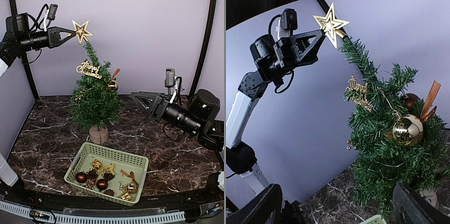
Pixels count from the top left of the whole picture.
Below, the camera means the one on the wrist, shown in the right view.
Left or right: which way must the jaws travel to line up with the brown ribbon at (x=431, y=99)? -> Right
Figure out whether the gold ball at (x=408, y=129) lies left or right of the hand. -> Right
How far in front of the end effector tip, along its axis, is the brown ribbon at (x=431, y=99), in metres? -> 0.146m
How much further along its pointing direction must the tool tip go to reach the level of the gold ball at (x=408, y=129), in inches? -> 4.4in
